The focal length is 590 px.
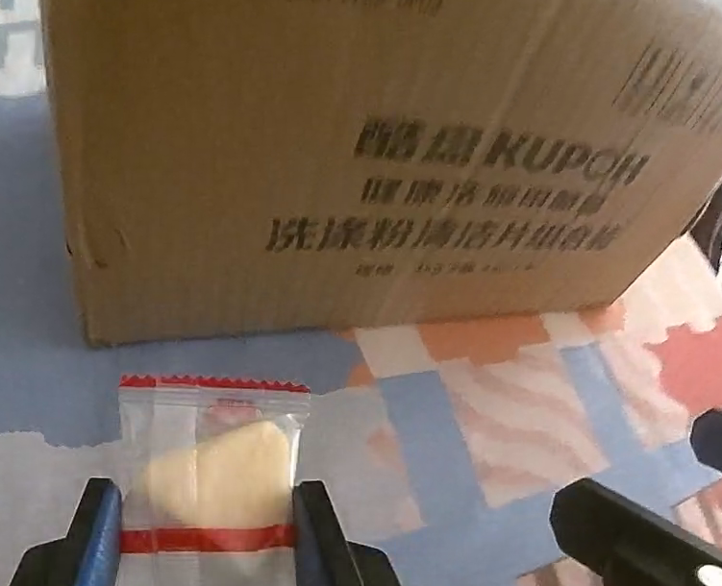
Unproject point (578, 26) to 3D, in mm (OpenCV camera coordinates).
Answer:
(54, -61, 122)

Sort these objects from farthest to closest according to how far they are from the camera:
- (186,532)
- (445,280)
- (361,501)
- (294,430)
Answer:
(445,280) > (361,501) > (294,430) > (186,532)

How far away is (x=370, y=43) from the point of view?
11.2cm

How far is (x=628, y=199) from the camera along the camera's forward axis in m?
0.188

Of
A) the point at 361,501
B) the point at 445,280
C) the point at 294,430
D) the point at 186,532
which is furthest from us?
the point at 445,280

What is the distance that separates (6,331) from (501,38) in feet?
0.552

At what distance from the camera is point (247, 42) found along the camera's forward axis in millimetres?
104

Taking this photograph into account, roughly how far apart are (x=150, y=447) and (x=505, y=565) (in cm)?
12.0

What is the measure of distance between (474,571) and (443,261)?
96 mm

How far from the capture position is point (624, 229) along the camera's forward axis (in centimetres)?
20.5

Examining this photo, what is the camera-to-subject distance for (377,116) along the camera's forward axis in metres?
0.129

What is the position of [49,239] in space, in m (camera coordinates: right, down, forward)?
(-0.113, -0.022, 0.195)

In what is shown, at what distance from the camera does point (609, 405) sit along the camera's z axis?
22.8 centimetres

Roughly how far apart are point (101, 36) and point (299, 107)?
0.044m

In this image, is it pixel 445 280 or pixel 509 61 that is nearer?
pixel 509 61

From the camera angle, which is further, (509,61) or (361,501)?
(361,501)

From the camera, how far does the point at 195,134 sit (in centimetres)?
11.8

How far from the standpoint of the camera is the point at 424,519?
6.81 inches

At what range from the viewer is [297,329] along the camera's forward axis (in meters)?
0.199

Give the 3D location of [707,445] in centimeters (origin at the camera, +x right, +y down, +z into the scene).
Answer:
(11.7, 4.4, 16.6)

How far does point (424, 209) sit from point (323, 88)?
54 mm

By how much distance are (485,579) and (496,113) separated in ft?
0.435

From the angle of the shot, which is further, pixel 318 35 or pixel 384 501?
pixel 384 501
